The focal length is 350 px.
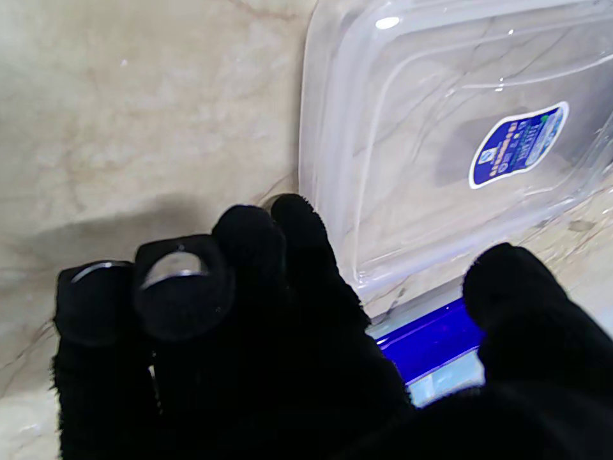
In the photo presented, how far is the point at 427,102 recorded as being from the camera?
14.2 cm

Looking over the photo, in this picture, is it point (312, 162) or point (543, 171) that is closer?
point (312, 162)

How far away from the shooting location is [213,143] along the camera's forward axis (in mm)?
110

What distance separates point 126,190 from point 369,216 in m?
0.108

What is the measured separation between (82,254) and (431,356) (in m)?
0.197

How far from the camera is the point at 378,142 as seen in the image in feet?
0.466

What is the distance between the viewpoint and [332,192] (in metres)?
0.146

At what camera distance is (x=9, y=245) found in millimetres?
98

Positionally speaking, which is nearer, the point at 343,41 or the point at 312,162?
the point at 343,41

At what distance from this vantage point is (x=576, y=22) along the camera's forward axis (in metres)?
0.152

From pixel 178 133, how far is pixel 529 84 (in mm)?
154

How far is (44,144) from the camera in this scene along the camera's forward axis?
8.7 centimetres

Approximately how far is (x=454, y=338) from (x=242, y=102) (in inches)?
7.84

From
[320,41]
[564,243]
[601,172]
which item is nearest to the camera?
[320,41]

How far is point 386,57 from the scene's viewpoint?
120 mm

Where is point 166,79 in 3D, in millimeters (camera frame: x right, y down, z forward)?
(-38, -41, 92)

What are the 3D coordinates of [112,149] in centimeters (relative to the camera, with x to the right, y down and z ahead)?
(-5.6, -2.3, 9.6)

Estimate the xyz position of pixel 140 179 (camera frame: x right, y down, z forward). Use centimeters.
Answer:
(-5.2, -1.6, 10.6)

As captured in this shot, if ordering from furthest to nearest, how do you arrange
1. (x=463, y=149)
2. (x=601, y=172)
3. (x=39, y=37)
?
1. (x=601, y=172)
2. (x=463, y=149)
3. (x=39, y=37)

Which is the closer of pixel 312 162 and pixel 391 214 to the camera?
pixel 312 162

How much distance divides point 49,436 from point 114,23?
19.5 centimetres

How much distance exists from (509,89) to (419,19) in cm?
6.9

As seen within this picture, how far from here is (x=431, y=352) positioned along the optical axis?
0.221 meters
